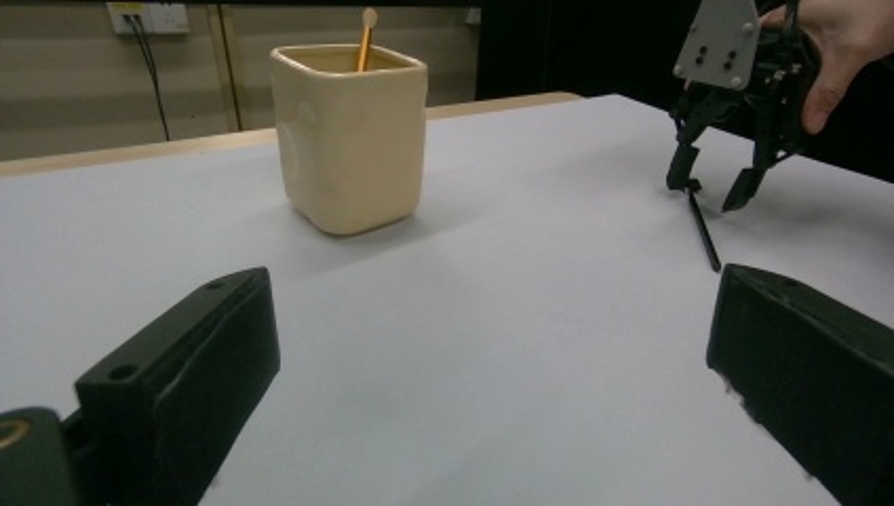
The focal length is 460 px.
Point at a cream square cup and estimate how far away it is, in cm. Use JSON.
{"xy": [348, 110], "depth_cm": 26.5}
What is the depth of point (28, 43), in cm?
104.2
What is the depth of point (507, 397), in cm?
21.6
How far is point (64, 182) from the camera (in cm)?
35.3
